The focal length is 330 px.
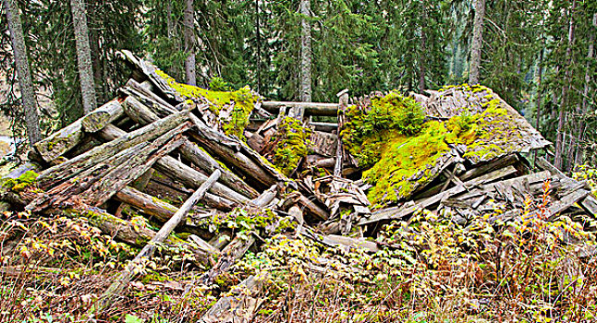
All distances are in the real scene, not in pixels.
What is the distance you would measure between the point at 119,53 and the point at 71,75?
7.63 metres

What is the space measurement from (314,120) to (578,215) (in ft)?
32.7

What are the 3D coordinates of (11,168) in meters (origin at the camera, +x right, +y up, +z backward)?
(-3.72, -0.09, -4.30)

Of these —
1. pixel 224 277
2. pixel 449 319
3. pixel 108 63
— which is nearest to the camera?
pixel 449 319

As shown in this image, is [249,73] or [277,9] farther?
[249,73]

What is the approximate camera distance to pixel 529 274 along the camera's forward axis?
319 centimetres

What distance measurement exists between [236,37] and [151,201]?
1157 centimetres

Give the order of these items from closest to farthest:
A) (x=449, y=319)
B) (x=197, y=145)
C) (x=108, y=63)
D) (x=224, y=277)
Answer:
(x=449, y=319), (x=224, y=277), (x=197, y=145), (x=108, y=63)

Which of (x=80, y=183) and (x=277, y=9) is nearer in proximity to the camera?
(x=80, y=183)

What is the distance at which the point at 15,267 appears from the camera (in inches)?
133

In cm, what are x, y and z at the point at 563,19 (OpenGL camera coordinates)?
(1150, 616, -1438)

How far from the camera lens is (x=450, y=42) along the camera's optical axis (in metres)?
14.6

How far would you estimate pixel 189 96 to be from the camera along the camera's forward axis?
647cm

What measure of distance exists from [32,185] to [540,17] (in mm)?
23693

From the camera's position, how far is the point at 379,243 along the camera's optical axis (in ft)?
16.5

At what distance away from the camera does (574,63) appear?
13.6 meters

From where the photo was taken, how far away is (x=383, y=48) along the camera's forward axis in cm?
1712

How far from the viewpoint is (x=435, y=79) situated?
66.0 ft

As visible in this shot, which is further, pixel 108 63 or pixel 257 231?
pixel 108 63

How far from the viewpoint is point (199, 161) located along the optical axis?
17.1ft

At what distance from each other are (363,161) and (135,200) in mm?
4366

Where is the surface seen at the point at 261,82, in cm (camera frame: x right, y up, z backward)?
(-202, 427, -1792)

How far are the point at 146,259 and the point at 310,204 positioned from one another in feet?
10.7
